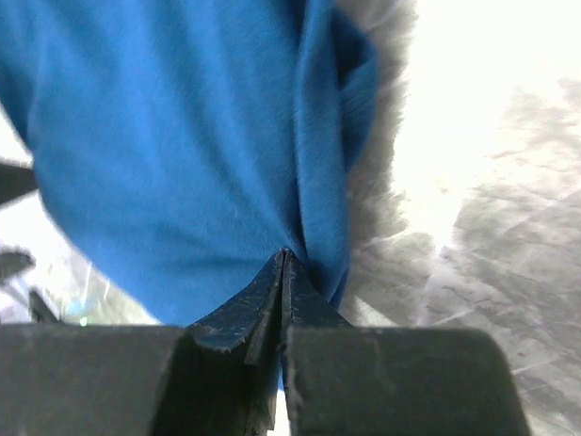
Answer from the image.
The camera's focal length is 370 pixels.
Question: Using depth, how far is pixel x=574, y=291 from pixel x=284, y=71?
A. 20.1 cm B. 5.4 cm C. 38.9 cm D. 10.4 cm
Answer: D.

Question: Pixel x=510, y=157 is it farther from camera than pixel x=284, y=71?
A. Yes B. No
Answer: B.

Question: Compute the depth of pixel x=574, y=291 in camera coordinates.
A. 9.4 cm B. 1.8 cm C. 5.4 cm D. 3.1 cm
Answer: A.

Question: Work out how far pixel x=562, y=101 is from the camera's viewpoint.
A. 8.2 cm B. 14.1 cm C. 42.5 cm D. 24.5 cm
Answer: A.

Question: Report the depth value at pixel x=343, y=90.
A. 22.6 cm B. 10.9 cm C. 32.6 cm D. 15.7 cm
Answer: B.

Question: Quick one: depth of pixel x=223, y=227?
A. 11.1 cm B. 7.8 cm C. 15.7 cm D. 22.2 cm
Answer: C.

